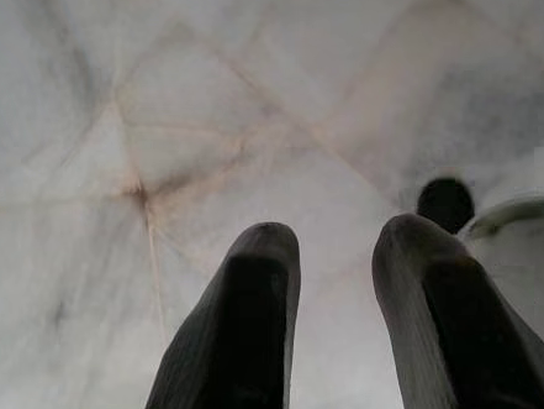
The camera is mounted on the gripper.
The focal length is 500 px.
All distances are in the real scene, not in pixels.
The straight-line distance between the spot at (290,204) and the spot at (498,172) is 0.268 m.
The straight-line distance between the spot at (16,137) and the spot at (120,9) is 0.246 m.
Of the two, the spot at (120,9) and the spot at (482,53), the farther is the spot at (120,9).
